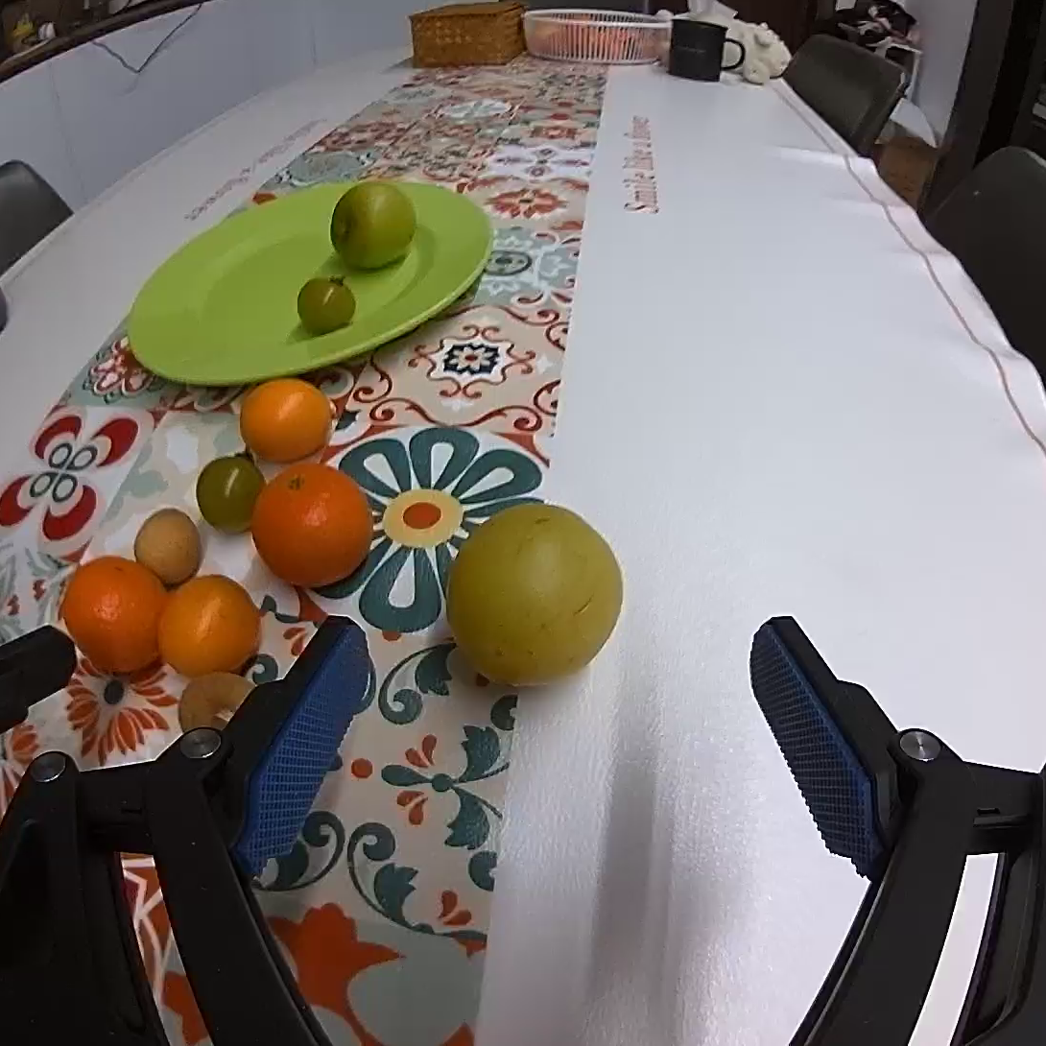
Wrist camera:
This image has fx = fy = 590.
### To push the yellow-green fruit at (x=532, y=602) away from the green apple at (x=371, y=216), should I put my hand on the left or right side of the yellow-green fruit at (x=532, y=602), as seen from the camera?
Left

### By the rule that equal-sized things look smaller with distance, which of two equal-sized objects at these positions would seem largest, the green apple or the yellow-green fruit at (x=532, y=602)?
The yellow-green fruit

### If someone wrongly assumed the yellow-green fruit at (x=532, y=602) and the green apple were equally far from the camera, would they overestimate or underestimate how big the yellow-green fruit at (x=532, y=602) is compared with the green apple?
Overestimate

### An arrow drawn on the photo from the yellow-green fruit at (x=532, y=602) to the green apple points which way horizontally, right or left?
Left

